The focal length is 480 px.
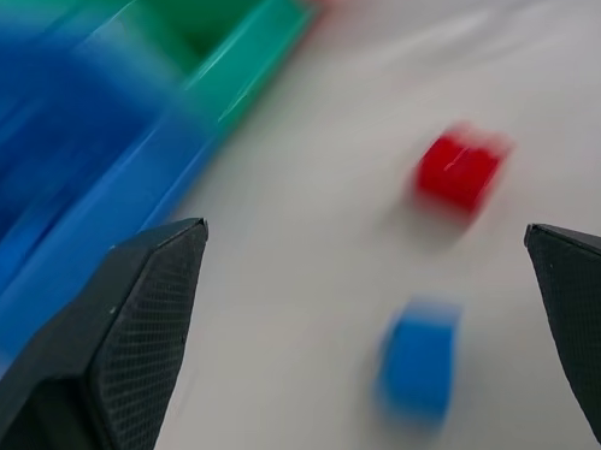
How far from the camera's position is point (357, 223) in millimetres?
220

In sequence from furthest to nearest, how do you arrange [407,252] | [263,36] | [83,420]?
[263,36] → [407,252] → [83,420]

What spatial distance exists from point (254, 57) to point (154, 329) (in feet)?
0.688

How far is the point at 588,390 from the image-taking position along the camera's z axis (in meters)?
0.075

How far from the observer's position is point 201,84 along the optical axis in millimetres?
225

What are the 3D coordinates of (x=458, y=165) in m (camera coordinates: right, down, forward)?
(0.071, -0.027, 0.210)

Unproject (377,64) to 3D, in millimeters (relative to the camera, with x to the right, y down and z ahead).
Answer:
(49, -102, 295)

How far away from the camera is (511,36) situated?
295 millimetres

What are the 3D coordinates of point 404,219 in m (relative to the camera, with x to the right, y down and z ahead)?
(0.048, -0.003, 0.218)

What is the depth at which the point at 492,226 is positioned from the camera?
0.681 ft

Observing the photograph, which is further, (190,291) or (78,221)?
(78,221)

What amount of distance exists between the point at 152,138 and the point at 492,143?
0.538 feet

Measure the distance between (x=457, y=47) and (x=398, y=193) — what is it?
5.17 inches

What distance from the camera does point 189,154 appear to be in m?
0.212

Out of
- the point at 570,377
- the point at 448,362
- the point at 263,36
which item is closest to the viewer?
the point at 570,377

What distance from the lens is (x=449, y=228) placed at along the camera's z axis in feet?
0.692

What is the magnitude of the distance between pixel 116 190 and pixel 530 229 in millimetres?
150

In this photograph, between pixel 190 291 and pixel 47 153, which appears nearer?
pixel 190 291

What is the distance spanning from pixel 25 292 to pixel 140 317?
0.367ft

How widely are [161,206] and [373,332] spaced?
0.325 feet

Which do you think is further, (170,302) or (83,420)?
(170,302)

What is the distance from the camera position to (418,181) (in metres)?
0.219

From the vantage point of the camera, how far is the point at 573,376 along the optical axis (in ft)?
0.263
